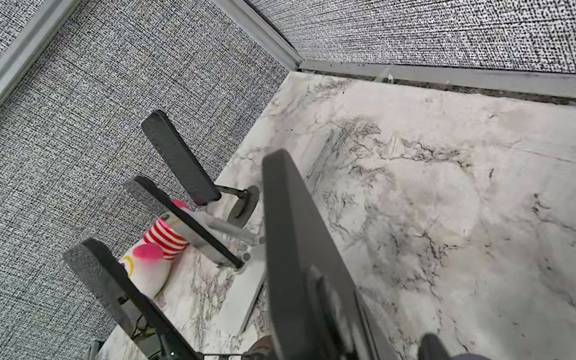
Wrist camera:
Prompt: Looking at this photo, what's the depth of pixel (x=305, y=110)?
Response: 61 centimeters.

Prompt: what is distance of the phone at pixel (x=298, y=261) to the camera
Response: 8 centimeters.

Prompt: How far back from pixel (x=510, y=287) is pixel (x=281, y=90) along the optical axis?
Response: 56 centimeters.

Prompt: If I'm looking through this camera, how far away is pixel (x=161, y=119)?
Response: 53 centimeters.

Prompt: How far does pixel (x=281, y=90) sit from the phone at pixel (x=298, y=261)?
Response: 72 centimeters.

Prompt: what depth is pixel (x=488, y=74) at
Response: 33 centimeters.

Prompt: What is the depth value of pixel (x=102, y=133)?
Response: 79 centimeters.

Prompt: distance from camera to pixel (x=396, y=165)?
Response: 36 centimeters.

